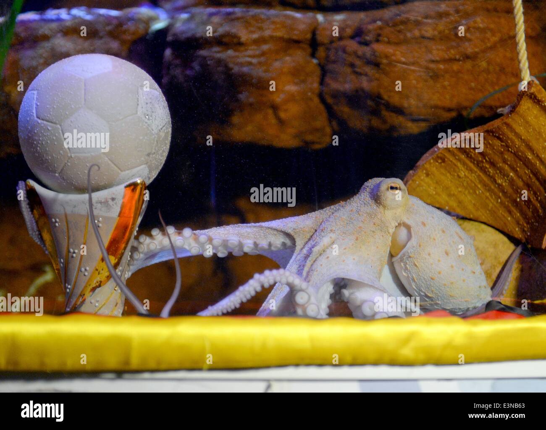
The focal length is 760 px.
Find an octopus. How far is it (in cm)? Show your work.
Position in the image: (344, 257)
Opposite edges: (131, 253), (507, 266)
Apparent size = √((507 - 131)² + (266 - 253)²) = 376 px
True size ≈ 39.7 cm
Distance = focal length × true size / apparent size = 760 × 39.7 / 376 = 80.2 cm
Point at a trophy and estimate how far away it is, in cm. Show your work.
Position in the image: (65, 156)
Opposite edges: (85, 312), (96, 54)
Apparent size = √((96 - 85)² + (312 - 54)²) = 258 px
True size ≈ 25.4 cm
Distance = focal length × true size / apparent size = 760 × 25.4 / 258 = 74.8 cm
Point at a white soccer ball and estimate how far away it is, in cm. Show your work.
Position in the image: (94, 123)
Opposite edges: (18, 127), (170, 121)
Apparent size = √((170 - 18)² + (127 - 121)²) = 152 px
True size ≈ 14.7 cm
Distance = focal length × true size / apparent size = 760 × 14.7 / 152 = 73.5 cm
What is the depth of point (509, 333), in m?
0.669
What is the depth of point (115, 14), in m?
0.949
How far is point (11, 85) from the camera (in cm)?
96.7
